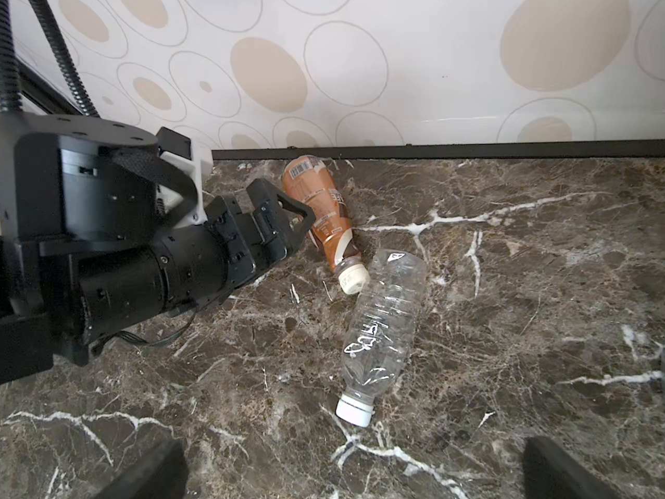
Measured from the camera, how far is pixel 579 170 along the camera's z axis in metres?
0.353

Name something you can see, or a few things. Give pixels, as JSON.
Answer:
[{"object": "clear bottle", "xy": [381, 327]}]

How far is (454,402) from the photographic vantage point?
0.306m

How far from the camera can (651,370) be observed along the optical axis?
261 millimetres

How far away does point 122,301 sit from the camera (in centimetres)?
21.4

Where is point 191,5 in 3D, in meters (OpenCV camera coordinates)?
(-0.160, -0.260, 0.417)

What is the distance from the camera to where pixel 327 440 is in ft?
1.098

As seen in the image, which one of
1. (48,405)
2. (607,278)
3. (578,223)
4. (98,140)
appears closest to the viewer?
(98,140)

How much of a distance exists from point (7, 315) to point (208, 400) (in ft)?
0.864

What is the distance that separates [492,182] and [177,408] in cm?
43.8

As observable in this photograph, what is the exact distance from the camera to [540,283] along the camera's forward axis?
321 millimetres

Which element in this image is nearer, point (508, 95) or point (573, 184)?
point (573, 184)

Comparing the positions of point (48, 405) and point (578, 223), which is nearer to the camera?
point (578, 223)

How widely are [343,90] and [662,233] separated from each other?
0.366 meters

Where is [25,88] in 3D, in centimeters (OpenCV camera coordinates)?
(-49.6, -24.4, 60.7)

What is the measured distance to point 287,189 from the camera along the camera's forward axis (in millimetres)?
427

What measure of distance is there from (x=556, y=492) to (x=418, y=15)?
1.248 feet

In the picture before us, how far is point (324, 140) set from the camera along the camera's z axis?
534 millimetres
